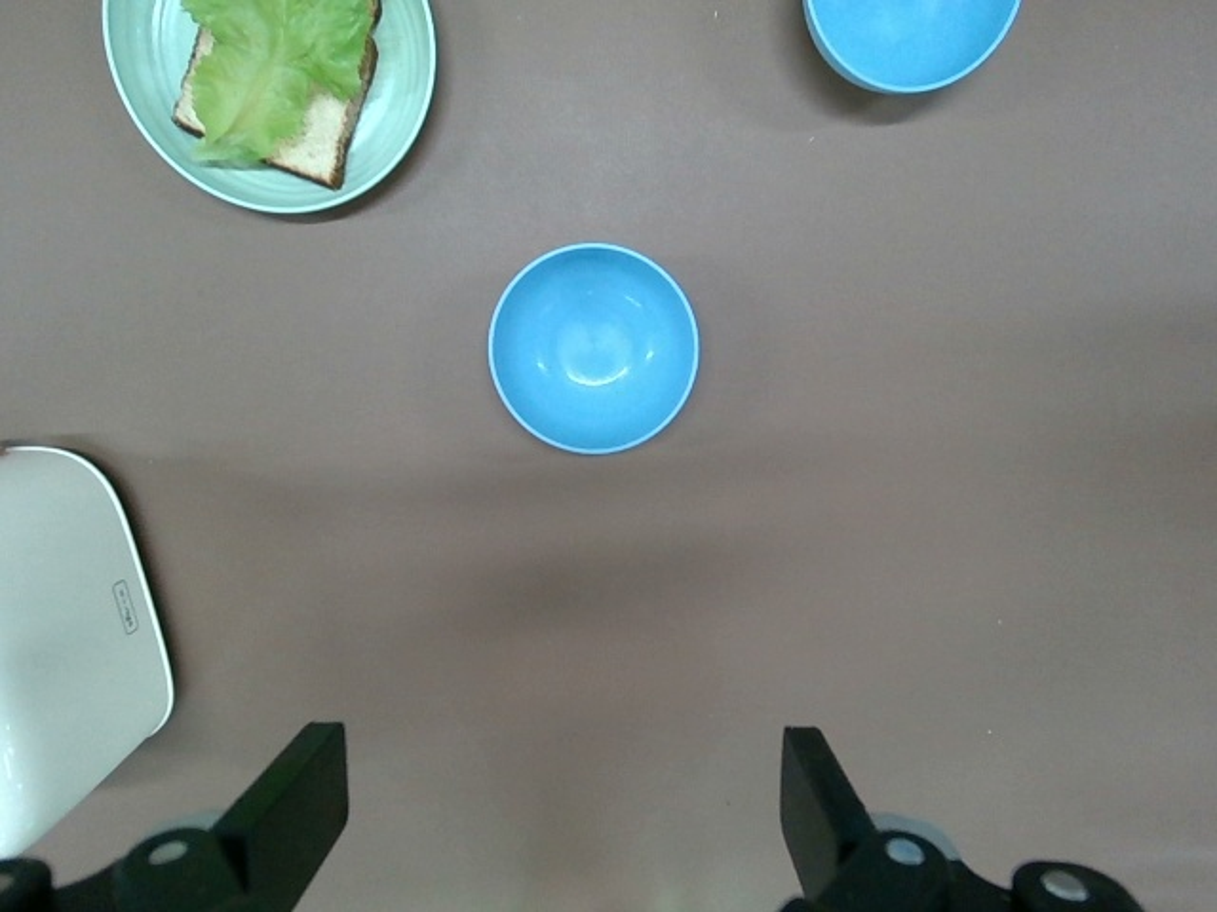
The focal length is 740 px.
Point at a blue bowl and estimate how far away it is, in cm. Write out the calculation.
Pixel: (594, 327)
Endpoints: (489, 348), (698, 348)
Size in pixels = 698 - 489 = 209 px
Real size ≈ 13.5 cm
Depth = focal length · real size / size in pixels = 740 · 13.5 / 209 = 47.8 cm
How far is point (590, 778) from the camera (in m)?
0.600
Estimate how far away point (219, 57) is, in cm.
44.3
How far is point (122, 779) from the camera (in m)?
0.584
